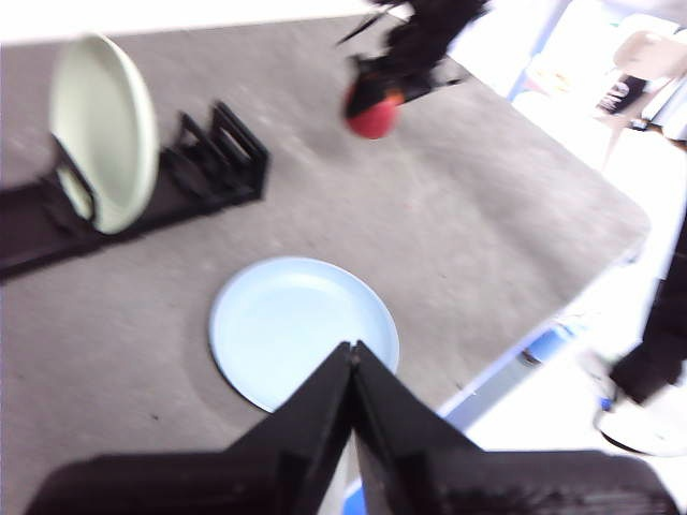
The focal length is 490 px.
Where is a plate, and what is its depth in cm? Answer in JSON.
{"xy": [282, 313], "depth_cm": 54.7}
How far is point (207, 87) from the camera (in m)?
0.78
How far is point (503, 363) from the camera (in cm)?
60.2
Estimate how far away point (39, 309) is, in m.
0.48
